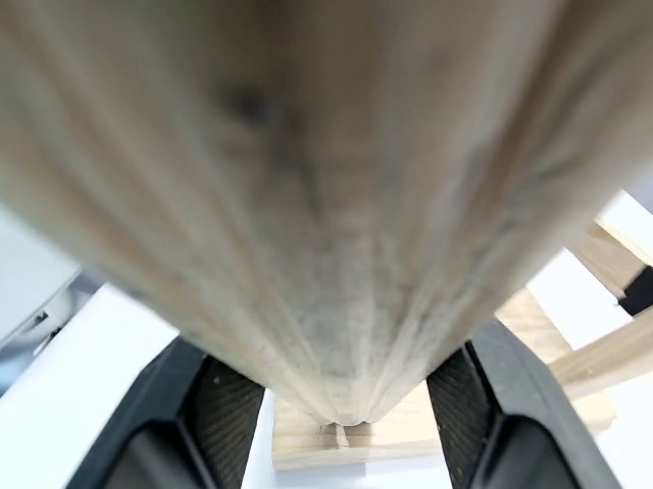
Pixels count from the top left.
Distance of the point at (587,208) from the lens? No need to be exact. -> around 0.04 m
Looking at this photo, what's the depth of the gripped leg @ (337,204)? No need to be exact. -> around 0.04 m
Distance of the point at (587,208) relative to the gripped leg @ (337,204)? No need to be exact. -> around 0.03 m
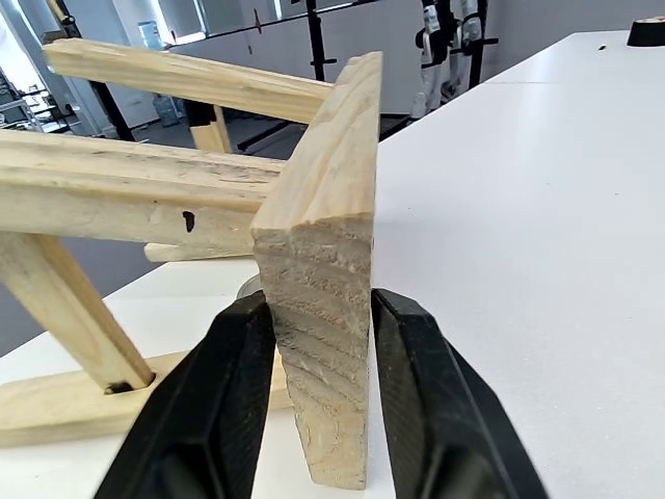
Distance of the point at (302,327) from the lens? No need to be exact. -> around 0.09 m
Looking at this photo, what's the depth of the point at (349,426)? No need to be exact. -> around 0.11 m
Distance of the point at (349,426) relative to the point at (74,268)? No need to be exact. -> around 0.13 m
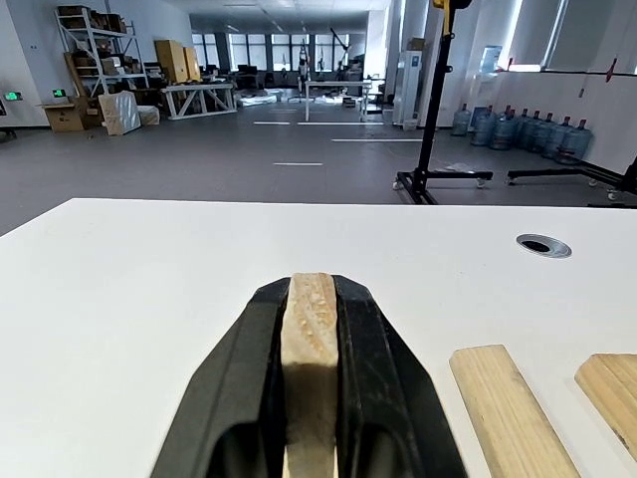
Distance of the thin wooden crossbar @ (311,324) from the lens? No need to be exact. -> around 0.07 m
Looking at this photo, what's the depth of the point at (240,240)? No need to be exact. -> around 0.35 m
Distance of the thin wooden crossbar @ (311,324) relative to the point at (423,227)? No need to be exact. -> around 0.33 m
